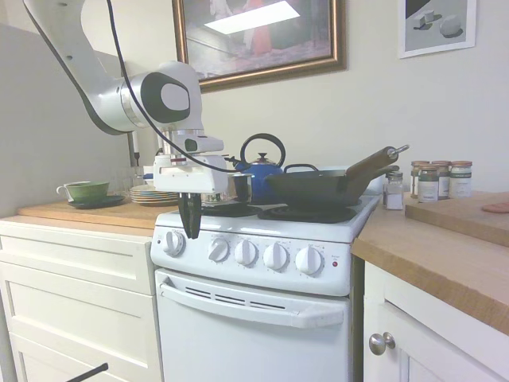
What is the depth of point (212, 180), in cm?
58.6
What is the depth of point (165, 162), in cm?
67.3
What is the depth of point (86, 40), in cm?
53.1
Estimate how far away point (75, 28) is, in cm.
50.2
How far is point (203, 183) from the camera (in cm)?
60.5
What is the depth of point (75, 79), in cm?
53.8
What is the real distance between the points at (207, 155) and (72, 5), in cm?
29.5
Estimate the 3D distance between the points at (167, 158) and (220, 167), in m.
0.139
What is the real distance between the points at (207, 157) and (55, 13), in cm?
30.3
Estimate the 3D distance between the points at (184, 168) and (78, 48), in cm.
26.7
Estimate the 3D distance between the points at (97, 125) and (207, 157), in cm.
21.0
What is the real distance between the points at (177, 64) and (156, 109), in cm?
12.9
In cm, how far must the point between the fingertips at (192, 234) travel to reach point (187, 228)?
1.8
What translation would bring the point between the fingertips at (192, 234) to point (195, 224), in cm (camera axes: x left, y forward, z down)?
-0.8, -1.3, -2.3
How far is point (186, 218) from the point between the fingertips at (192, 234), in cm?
3.8
